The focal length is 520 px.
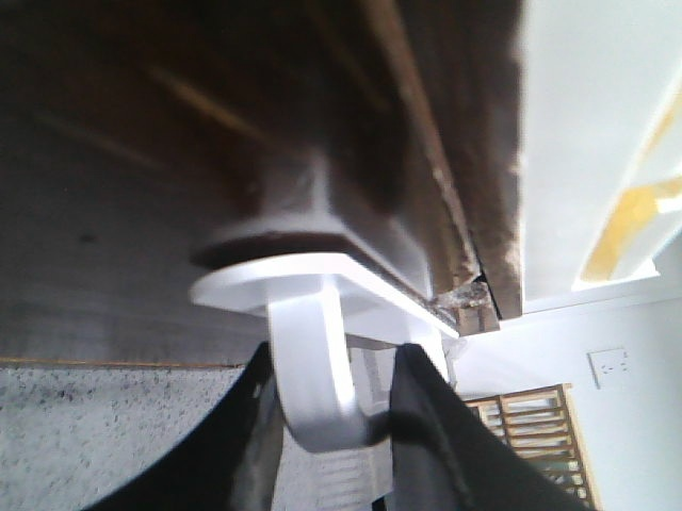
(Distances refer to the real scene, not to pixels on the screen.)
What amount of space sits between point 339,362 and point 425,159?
0.139 ft

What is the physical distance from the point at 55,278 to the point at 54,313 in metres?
0.031

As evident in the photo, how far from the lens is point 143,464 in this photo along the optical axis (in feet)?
0.914

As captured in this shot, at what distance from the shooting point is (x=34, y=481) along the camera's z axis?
215 millimetres

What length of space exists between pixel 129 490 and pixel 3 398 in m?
0.186

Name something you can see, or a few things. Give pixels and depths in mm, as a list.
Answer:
- white looped handle (315, 361): 98 mm

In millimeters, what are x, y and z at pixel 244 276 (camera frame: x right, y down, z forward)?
(-17, 7, 92)

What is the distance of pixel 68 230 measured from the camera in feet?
0.255

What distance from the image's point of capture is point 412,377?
0.317ft

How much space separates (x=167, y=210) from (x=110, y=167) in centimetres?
1.4

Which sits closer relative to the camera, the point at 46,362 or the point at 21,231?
the point at 21,231

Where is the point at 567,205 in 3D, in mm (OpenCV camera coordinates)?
(58, -7, 137)

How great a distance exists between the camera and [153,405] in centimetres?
29.6

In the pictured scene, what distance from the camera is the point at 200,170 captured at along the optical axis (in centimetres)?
6.9

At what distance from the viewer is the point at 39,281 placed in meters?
0.096

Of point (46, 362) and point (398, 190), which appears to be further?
point (46, 362)

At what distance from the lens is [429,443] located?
3.21 inches

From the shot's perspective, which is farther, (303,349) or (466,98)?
(303,349)
